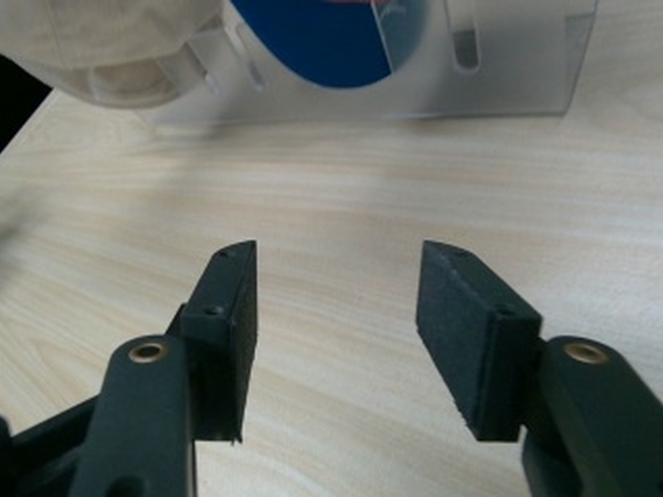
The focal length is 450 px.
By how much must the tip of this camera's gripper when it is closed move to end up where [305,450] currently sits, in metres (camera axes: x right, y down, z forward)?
(-0.010, 0.066, 0.052)

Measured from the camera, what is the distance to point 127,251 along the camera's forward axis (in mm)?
278

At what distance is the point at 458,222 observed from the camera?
0.616ft

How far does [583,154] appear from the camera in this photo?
18.0 centimetres

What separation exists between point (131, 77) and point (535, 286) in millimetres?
236

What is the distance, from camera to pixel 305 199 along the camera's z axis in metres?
0.232

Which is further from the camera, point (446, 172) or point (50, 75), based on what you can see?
point (50, 75)

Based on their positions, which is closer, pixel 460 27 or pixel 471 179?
pixel 460 27

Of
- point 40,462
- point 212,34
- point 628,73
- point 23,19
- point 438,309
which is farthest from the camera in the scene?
point 212,34

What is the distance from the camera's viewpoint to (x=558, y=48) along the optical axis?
166 millimetres

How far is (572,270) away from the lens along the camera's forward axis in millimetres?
159

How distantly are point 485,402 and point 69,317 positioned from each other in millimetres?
268

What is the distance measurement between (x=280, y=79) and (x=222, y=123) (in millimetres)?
77

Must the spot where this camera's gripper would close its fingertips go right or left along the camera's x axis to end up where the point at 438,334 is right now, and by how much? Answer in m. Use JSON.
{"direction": "right", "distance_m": 0.022}

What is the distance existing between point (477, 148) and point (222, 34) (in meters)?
0.137

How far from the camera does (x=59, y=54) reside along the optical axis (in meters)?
0.186

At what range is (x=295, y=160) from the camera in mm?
253

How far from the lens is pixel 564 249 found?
16.4 cm

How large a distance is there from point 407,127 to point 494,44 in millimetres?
61

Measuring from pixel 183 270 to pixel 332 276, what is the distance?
94 millimetres

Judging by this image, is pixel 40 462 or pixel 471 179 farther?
pixel 471 179

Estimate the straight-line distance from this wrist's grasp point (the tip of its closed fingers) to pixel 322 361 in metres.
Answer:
0.077

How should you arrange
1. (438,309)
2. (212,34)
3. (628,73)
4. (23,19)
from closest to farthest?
1. (438,309)
2. (23,19)
3. (628,73)
4. (212,34)

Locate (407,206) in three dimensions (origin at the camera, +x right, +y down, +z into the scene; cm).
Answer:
(3.3, -1.9, 20.3)

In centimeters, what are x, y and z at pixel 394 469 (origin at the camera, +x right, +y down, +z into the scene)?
(2.0, 7.3, 14.9)

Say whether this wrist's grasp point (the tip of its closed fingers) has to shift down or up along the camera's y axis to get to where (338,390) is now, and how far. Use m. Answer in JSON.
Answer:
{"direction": "down", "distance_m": 0.045}

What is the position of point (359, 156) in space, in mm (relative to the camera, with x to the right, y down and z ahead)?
(14, -47, 232)
